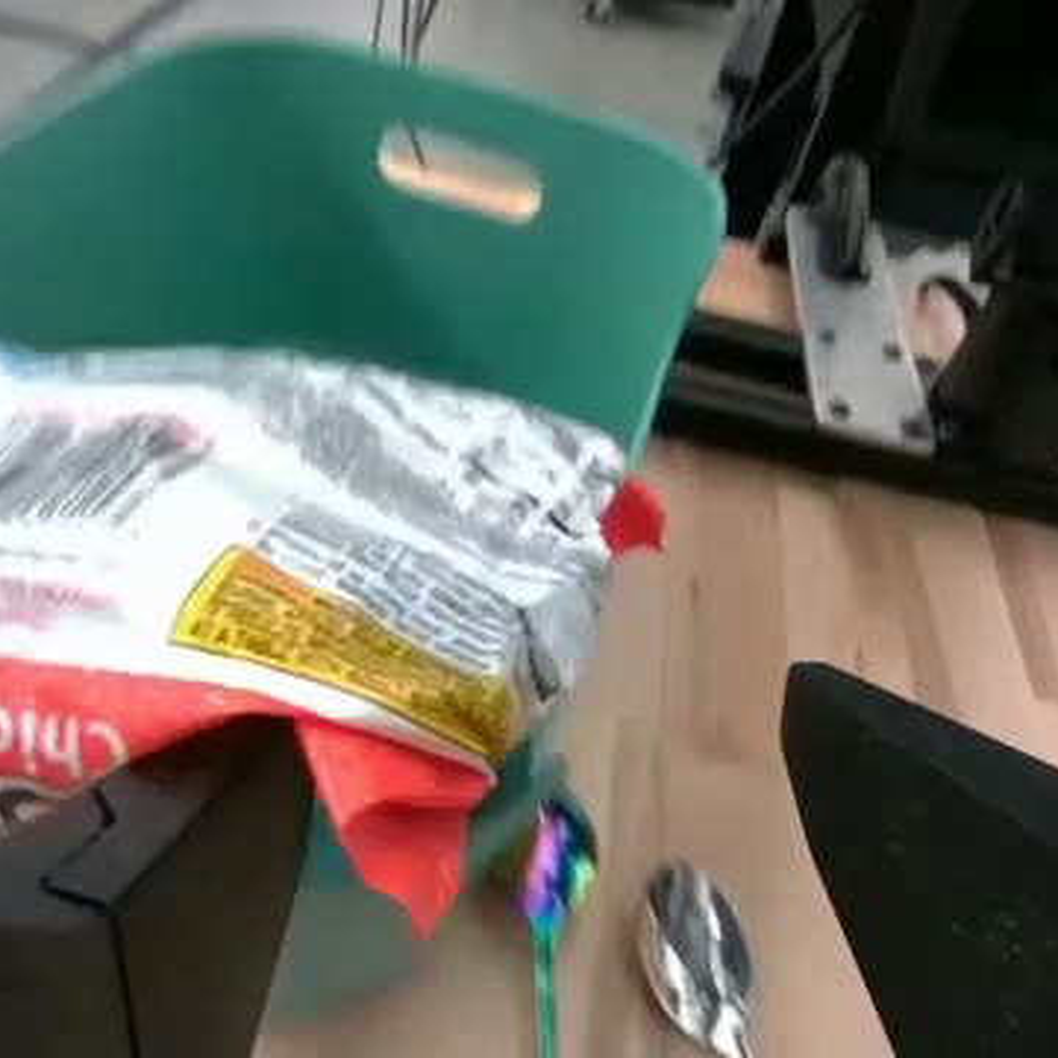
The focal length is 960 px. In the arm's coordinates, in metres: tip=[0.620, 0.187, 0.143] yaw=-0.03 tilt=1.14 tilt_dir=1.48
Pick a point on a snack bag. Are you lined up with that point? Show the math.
Snack bag: at (101, 548)
Spot straight below the gripper: (555, 704)
Offset right in the picture ≈ -0.049 m
Offset up in the picture ≈ 0.004 m
Picture right, in the arm's axes = (cos(yaw), sin(yaw)) = (cos(-0.03), sin(-0.03)) = (1.000, -0.030)
Picture up, in the arm's axes = (-sin(yaw), cos(yaw)) = (0.030, 1.000)
Move = offset right * picture right + offset up * picture up = -0.049 * (1.000, -0.030) + 0.004 * (0.030, 1.000) = (-0.049, 0.005) m
New position = tip + move = (0.620, 0.187) + (-0.049, 0.005) = (0.571, 0.192) m
Length of the move = sqrt((-0.049)^2 + 0.005^2) = 0.049 m
Lined up (within 0.02 m)? 0.049 >= 0.02, so no
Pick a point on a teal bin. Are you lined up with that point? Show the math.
Teal bin: at (186, 216)
Spot straight below the gripper: (555, 704)
Offset right in the picture ≈ -0.096 m
Offset up in the picture ≈ 0.238 m
Picture right, in the arm's axes = (cos(yaw), sin(yaw)) = (cos(-0.03), sin(-0.03)) = (1.000, -0.030)
Picture up, in the arm's axes = (-sin(yaw), cos(yaw)) = (0.030, 1.000)
Move = offset right * picture right + offset up * picture up = -0.096 * (1.000, -0.030) + 0.238 * (0.030, 1.000) = (-0.089, 0.241) m
New position = tip + move = (0.620, 0.187) + (-0.089, 0.241) = (0.531, 0.428) m
Length of the move = sqrt((-0.089)^2 + 0.241^2) = 0.257 m
Lined up (within 0.02 m)? 0.257 >= 0.02, so no
